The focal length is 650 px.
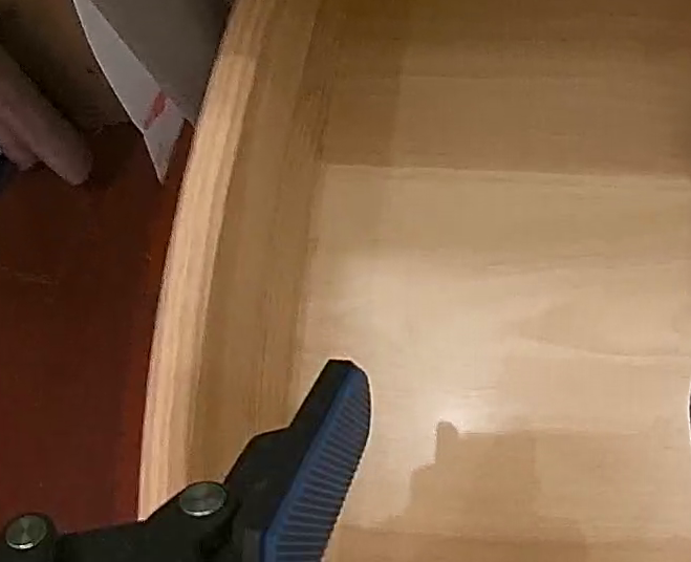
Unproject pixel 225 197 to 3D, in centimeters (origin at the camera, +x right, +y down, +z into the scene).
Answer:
(-3.5, -2.3, 18.5)

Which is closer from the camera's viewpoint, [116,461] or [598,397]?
[598,397]

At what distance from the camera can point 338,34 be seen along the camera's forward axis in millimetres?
266

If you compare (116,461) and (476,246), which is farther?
(116,461)

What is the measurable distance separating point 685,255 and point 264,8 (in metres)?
0.17

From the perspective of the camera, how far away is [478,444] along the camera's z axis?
0.714 ft

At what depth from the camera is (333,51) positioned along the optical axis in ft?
0.87

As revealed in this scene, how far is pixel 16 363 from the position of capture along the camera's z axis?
2.210 feet

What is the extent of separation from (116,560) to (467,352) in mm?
167

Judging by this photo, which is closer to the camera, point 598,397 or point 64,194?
point 598,397

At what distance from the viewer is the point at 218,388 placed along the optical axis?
0.18m

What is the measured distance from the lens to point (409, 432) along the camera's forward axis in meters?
0.23

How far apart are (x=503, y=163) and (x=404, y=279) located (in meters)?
0.06

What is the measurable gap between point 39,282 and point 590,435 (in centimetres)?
65.5

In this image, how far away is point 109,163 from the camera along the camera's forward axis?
0.70 metres

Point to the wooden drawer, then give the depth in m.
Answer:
[245, 146], 0.195 m

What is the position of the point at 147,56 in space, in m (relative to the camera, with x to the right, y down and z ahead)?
(-0.072, -0.073, 0.206)

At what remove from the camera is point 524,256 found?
0.23 metres
